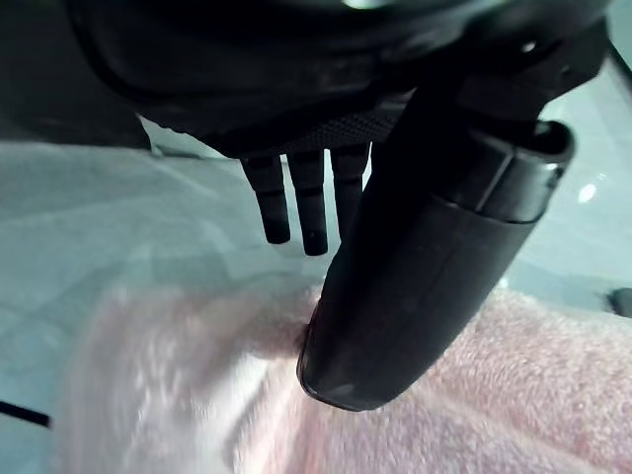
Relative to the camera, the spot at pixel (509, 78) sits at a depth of 4.0 centimetres.
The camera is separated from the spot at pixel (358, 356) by 6.2 centimetres.
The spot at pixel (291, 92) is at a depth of 5.2 centimetres.
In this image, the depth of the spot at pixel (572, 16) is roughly 3.7 centimetres.
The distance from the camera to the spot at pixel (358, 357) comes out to 6.2 centimetres.
